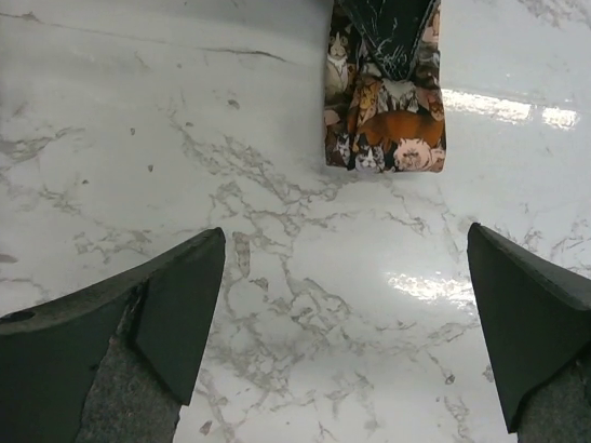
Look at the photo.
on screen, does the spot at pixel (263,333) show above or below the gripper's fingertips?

below

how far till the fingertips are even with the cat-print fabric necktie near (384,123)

around 0.078 m

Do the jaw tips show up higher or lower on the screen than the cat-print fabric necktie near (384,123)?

lower

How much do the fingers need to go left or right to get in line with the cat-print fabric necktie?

right by 0.019 m

